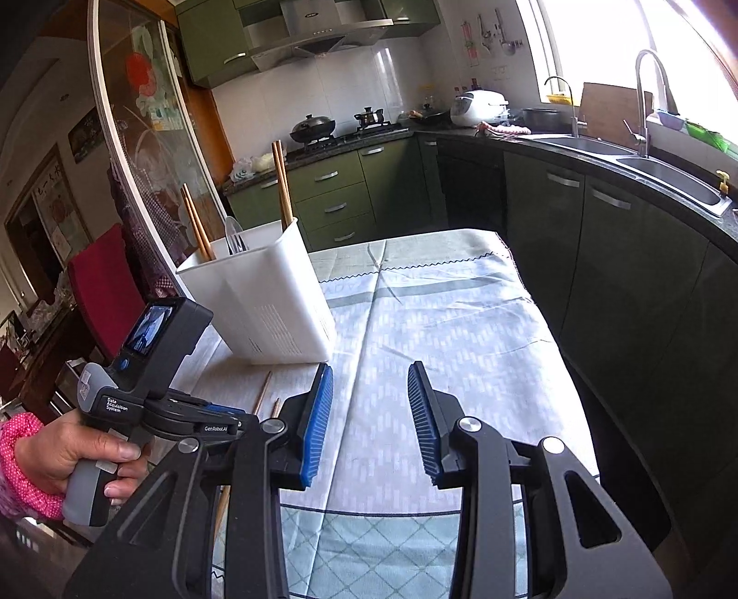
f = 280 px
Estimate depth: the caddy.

10.7 inches

